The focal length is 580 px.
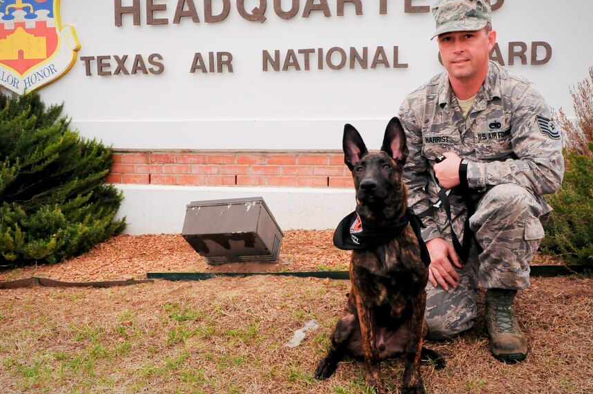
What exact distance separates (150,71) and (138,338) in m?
3.77

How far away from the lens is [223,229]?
4690 millimetres

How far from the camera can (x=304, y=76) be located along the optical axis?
622 centimetres

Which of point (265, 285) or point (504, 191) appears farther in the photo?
point (265, 285)

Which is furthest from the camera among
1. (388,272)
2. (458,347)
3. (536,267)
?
(536,267)

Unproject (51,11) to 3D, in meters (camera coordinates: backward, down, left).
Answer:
(-6.69, -2.16, 2.86)

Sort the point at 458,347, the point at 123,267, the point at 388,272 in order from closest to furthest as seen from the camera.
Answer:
the point at 388,272
the point at 458,347
the point at 123,267

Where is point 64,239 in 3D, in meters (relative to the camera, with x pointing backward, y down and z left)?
(-5.55, 0.40, 2.22)

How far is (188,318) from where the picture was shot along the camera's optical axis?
3899 millimetres

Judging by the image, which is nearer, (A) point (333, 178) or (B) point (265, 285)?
(B) point (265, 285)

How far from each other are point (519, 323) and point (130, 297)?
2.77m

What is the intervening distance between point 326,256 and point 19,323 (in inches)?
100

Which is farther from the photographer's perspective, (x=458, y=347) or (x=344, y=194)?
(x=344, y=194)

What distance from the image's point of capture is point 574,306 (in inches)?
144

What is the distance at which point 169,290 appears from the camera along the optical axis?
4.50 metres

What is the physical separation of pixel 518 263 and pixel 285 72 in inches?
151

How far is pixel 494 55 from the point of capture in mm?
5804

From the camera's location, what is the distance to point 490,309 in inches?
129

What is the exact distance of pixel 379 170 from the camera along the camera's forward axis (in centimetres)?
261

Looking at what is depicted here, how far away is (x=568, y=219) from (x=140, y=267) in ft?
12.1

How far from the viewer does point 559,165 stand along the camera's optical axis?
3.02m

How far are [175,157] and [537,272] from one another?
3.99 meters

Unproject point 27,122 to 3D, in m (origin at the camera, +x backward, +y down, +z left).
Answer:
(-6.01, -0.78, 2.80)
